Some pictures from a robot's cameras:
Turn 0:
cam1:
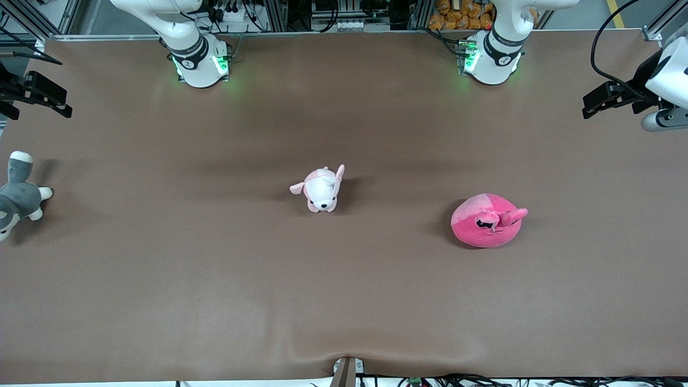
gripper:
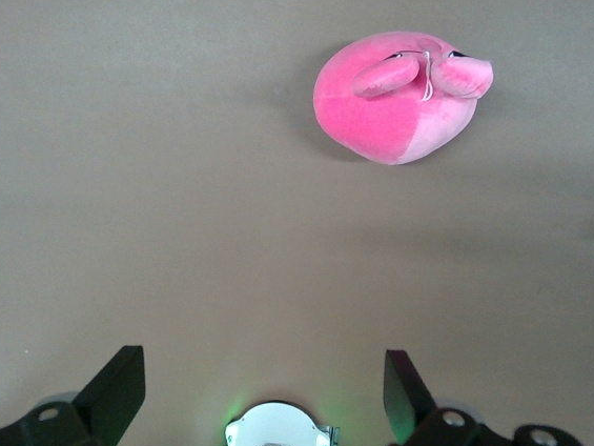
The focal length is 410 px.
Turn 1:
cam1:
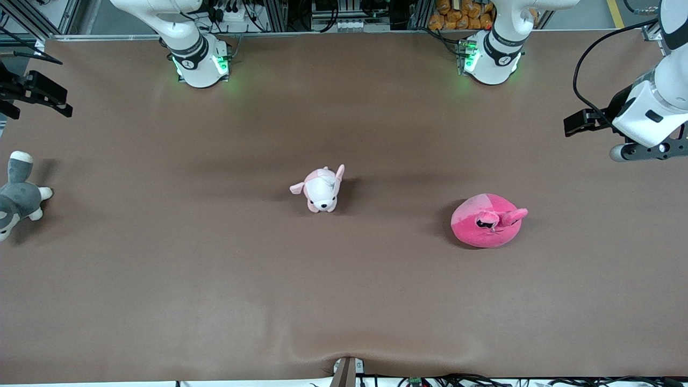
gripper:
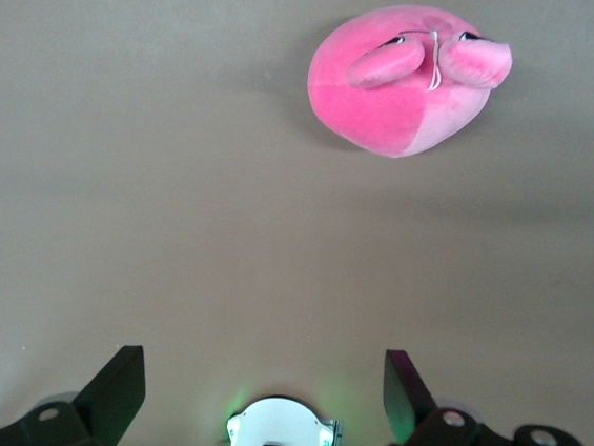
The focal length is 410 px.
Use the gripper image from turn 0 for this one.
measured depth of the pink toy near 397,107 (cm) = 40
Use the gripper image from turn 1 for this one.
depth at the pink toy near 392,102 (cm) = 35
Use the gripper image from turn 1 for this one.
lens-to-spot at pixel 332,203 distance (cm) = 54
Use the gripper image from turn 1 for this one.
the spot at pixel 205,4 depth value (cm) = 46
